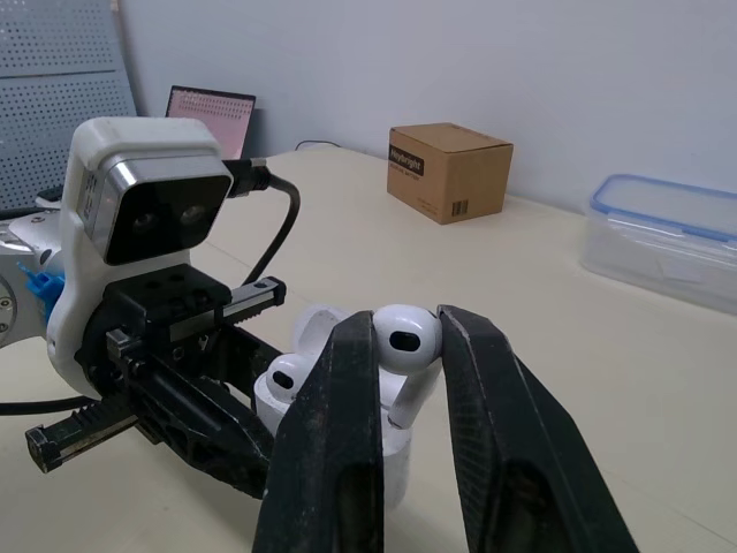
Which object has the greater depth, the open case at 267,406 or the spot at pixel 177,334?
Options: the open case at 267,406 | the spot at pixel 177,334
the spot at pixel 177,334
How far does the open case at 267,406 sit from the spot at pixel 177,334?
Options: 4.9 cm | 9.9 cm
4.9 cm
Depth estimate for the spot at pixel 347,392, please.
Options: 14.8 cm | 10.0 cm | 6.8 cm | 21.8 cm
6.8 cm
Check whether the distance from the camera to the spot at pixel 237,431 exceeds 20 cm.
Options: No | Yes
No
